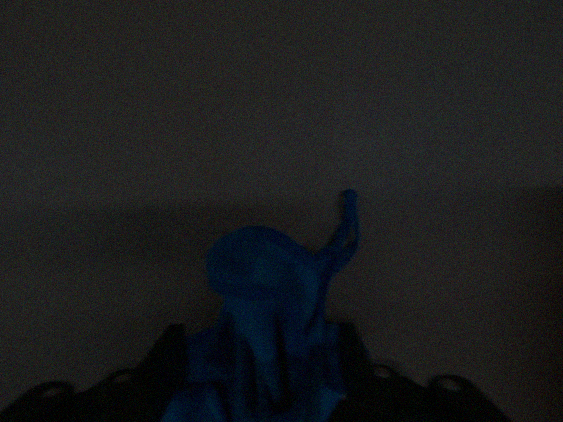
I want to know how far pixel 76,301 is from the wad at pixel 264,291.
110 millimeters
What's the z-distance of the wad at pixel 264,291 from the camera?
122 millimeters
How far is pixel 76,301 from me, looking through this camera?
171 millimeters
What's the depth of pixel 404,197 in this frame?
171 millimeters
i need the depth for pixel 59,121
165 millimeters
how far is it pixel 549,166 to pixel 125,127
213 millimeters
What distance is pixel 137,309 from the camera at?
172 millimeters
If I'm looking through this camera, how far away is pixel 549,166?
171 millimeters
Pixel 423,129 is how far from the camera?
169 millimeters
